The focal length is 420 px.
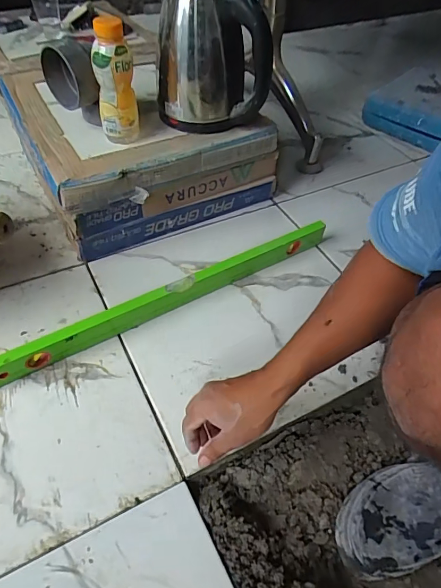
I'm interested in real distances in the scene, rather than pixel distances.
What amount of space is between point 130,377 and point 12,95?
2.129 feet

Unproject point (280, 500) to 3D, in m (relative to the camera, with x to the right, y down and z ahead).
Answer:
(0.076, 0.262, 0.536)

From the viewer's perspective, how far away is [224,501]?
497 millimetres

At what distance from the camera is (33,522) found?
467 mm

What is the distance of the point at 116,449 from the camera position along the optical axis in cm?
52.7

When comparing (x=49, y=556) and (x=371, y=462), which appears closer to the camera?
(x=49, y=556)

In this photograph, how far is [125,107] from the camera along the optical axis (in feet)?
2.124

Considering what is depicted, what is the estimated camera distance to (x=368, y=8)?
968 millimetres

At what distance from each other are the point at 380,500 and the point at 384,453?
6.8 centimetres

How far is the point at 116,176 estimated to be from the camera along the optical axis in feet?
2.093

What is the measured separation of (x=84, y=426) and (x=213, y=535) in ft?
0.678

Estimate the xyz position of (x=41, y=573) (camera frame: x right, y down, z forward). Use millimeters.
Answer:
(-188, 293, 438)

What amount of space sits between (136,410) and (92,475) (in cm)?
9.5

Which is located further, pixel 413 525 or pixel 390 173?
pixel 390 173

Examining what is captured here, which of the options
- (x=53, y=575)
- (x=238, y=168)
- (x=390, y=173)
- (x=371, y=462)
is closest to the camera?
(x=53, y=575)

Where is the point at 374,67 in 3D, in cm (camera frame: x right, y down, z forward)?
(58.8, -86.4, 158.7)

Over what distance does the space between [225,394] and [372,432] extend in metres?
0.257

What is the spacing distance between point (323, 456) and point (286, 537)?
11.3cm

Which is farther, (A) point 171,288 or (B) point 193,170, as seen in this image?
(B) point 193,170

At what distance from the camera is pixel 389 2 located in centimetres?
98.6

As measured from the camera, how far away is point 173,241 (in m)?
0.777

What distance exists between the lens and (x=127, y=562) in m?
0.451

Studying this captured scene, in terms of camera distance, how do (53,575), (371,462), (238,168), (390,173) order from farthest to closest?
(390,173) > (238,168) > (371,462) > (53,575)
